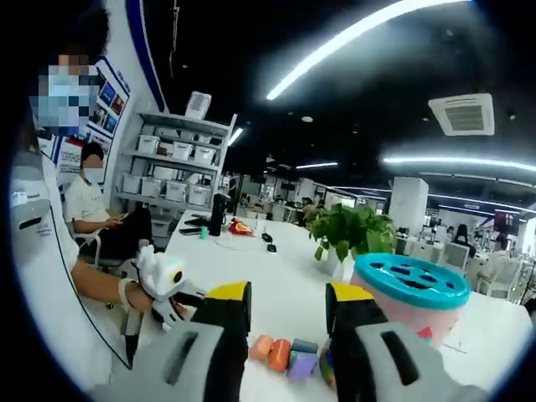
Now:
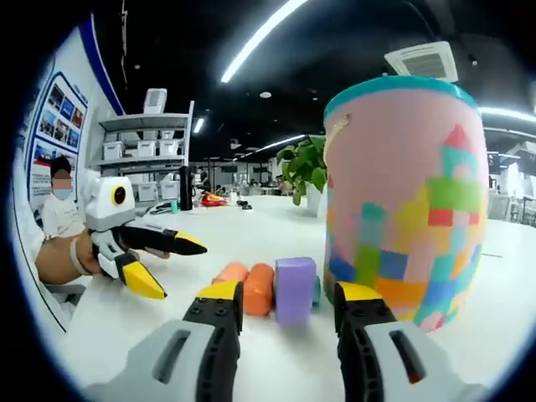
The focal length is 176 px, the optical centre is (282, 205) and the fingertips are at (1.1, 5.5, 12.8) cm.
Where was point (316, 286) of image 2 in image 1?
[315, 363]
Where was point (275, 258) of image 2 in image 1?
[292, 332]
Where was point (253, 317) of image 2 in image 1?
[273, 372]
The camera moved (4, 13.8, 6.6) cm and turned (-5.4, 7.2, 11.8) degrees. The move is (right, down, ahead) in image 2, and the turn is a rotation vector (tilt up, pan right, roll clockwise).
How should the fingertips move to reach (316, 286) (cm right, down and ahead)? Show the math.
In image 1: (315, 363)
Lens distortion: too large to triangulate
Estimated depth ~ 15.3 cm
Right of the camera ~ 3.2 cm
Down from the camera ~ 7.8 cm
Offset = (right, down, depth) - fingertips = (3.2, 7.8, 15.3) - (1.1, 5.5, 12.8) = (2.1, 2.3, 2.5) cm
If I closed now, would that point be between the fingertips? no
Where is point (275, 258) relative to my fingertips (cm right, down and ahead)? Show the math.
In image 1: (292, 332)
Lens distortion: too large to triangulate
Estimated depth ~ 27.6 cm
Right of the camera ~ -1.3 cm
Down from the camera ~ 8.6 cm
Offset = (right, down, depth) - fingertips = (-1.3, 8.6, 27.6) - (1.1, 5.5, 12.8) = (-2.4, 3.1, 14.8) cm
If I closed now, would that point be between the fingertips? no
